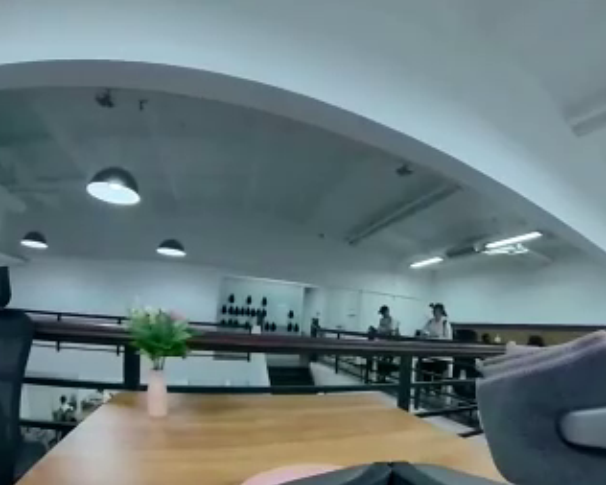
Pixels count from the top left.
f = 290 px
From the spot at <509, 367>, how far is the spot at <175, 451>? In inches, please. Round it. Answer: 26 in.
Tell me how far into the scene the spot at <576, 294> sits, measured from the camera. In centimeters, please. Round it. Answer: 362 cm.
